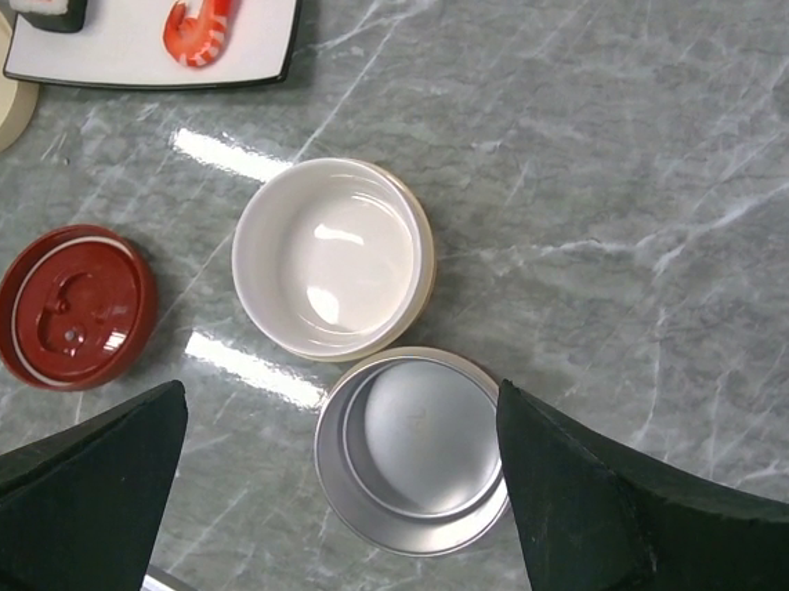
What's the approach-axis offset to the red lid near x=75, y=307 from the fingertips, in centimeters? 17.4 cm
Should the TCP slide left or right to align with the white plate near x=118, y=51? Left
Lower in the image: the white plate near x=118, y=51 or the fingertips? The fingertips
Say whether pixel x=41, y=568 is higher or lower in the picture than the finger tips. Lower
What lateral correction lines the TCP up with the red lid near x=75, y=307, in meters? Left: 0.196 m
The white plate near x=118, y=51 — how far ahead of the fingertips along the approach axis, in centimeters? 30.3 cm
